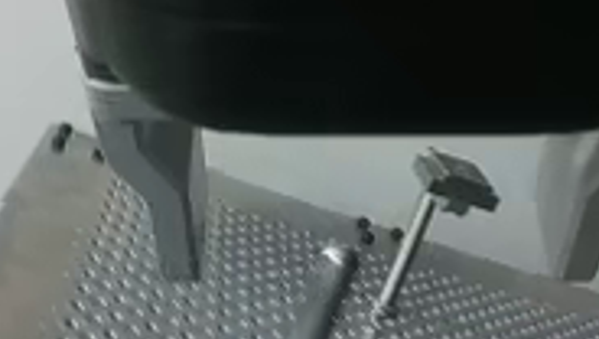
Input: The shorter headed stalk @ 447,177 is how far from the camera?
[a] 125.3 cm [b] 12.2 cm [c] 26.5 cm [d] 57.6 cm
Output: d
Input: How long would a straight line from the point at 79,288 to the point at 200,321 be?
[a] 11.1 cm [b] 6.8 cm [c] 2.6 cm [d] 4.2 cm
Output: b
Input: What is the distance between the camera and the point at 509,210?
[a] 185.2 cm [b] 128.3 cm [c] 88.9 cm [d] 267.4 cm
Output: b
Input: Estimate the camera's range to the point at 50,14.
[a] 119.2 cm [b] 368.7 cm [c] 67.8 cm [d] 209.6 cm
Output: a
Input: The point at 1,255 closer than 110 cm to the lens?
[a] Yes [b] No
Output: a
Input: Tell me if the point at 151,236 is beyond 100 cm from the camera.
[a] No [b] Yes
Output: a
